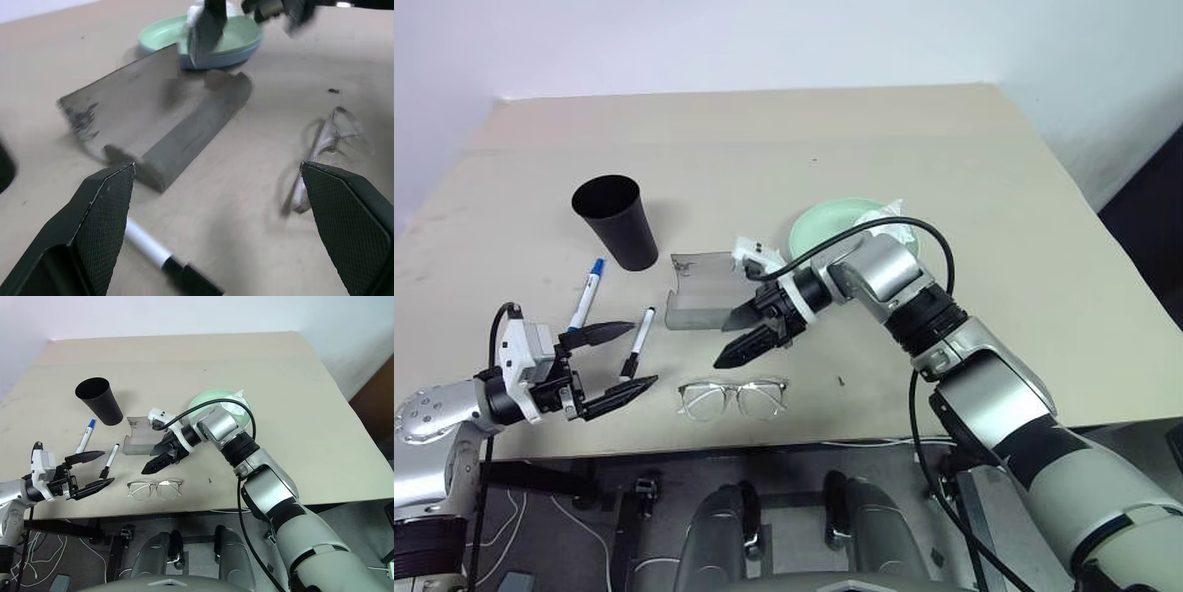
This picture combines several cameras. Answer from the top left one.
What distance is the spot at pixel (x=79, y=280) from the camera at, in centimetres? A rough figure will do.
Around 6 centimetres.
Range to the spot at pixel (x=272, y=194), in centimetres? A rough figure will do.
Around 18 centimetres.
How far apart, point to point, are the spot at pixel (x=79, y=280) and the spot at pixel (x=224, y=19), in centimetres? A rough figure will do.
Around 23 centimetres.
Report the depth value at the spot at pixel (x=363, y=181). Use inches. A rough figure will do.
Around 3 inches.
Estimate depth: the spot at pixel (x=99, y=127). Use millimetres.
Around 231 millimetres.
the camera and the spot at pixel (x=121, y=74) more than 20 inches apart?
No.
